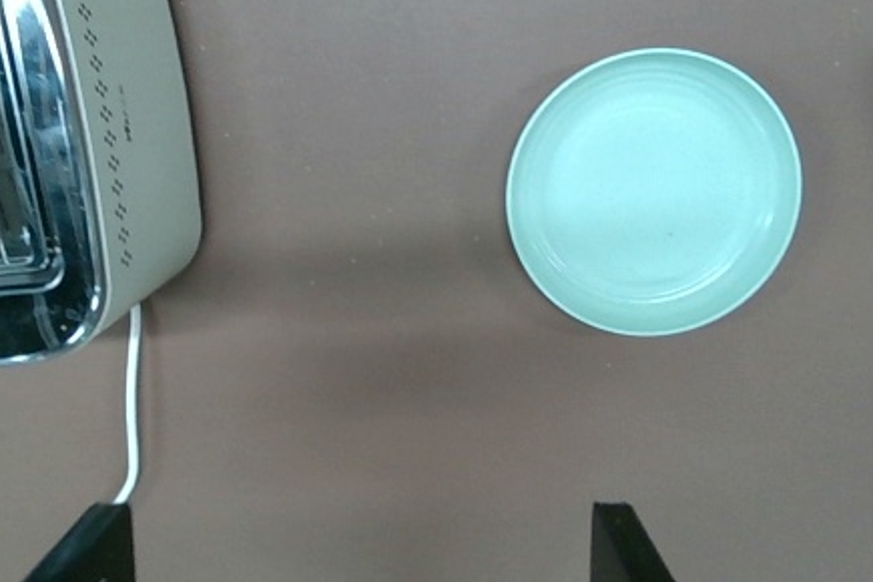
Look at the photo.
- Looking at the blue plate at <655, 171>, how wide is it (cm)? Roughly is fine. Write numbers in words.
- Twenty centimetres
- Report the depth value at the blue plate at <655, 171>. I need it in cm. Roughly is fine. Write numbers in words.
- Fifty-four centimetres
